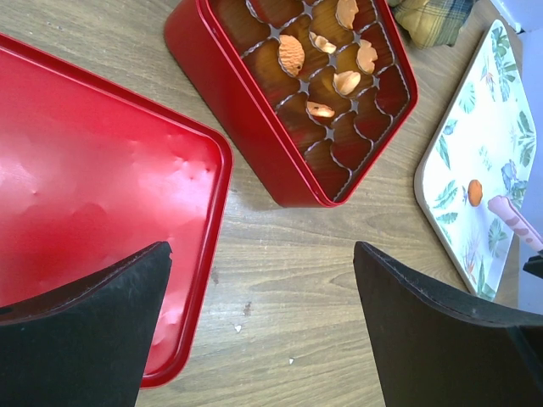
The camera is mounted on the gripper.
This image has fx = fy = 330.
> What's the straight-line gap from fingertip to the cookies at pixel (291,53)? Round it.
Roughly 18 centimeters
> Would the gripper have to move left or right to meet the red lid at pixel (85,186)?
Left
> Along the tool's pointing axis, how far past the tip is the red lid at pixel (85,186)? Round it.
Roughly 6 centimeters
> my fingertips and the box at pixel (254,136): how far apart? Round it.
Roughly 12 centimeters
